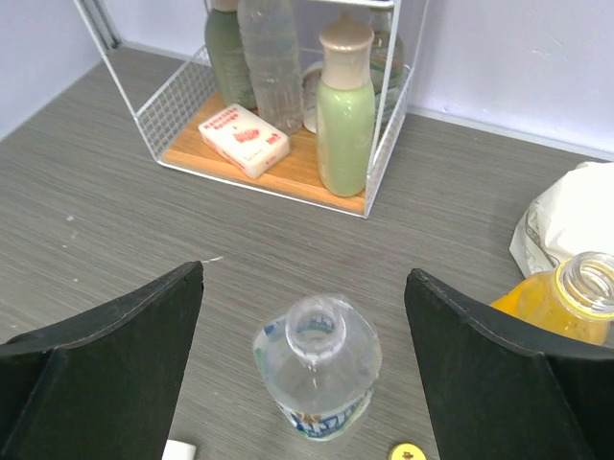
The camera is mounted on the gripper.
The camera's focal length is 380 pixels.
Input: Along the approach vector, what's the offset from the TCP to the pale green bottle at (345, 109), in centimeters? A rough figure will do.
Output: 24cm
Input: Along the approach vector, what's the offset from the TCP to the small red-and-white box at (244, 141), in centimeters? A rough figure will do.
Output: 31cm
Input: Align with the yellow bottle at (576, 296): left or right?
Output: right
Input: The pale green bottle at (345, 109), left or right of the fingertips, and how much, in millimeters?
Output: right by 37mm
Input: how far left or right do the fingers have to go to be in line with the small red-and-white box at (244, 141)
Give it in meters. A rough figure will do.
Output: left by 0.08m
